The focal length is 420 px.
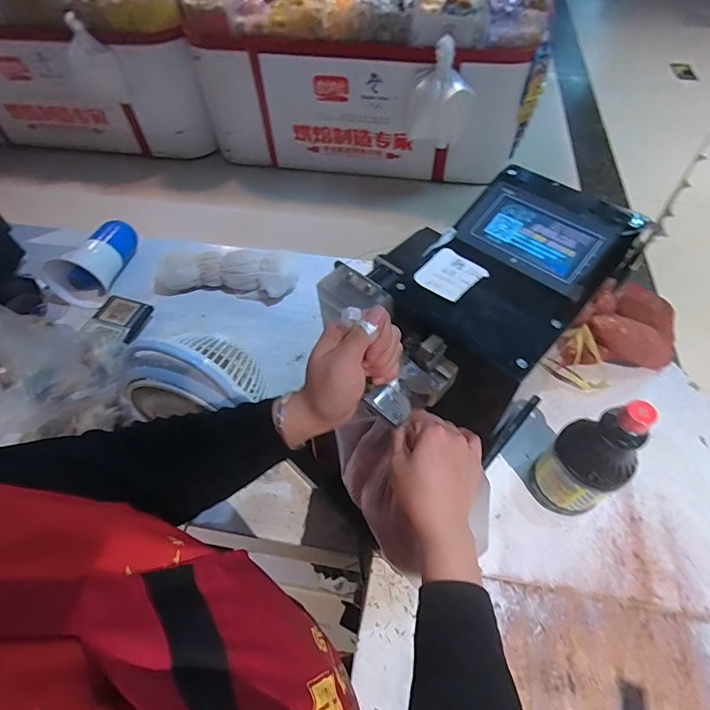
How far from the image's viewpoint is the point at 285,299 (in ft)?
3.021

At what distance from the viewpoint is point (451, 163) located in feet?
7.109

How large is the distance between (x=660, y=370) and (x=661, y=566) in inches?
13.75

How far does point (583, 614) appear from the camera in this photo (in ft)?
1.888

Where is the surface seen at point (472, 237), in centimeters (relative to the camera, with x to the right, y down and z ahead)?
(12.2, -12.2, 43.7)

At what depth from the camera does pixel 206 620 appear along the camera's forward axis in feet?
0.888

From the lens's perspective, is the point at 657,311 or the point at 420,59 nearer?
the point at 657,311

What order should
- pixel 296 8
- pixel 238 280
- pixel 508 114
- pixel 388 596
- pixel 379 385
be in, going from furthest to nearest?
pixel 508 114, pixel 296 8, pixel 238 280, pixel 388 596, pixel 379 385

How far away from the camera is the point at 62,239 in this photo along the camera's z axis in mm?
1033

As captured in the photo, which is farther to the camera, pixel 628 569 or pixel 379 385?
pixel 628 569

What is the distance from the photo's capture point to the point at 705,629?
1.847ft

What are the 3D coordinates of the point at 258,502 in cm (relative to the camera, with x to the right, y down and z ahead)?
(-15.7, 23.8, 68.4)

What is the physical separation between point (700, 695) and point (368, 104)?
220.1cm

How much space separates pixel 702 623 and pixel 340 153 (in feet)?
7.586

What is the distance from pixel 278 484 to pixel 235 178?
2378mm

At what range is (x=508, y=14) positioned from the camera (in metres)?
1.721

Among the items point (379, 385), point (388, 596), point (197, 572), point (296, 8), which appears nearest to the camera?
point (197, 572)

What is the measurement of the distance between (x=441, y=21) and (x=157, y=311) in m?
1.645

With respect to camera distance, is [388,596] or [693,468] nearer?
[388,596]

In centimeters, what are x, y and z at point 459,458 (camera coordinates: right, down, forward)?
(9.3, 9.2, 37.4)

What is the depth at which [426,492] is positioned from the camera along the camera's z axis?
35.4 centimetres

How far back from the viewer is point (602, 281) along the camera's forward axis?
39.1 cm

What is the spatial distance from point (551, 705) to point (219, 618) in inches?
19.36
